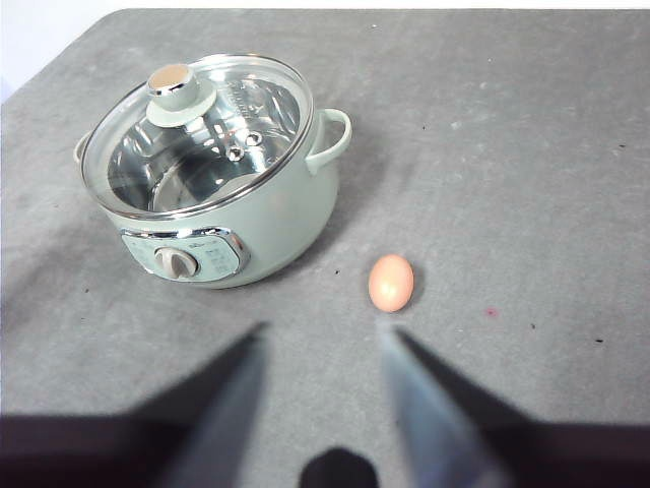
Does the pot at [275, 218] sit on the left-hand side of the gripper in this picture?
Yes.
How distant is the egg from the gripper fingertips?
About 29.3 centimetres.
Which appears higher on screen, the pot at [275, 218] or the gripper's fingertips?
The pot at [275, 218].
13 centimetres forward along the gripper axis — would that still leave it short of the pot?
Yes.
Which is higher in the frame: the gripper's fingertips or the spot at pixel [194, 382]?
The gripper's fingertips.
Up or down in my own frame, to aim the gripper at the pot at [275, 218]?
Down.
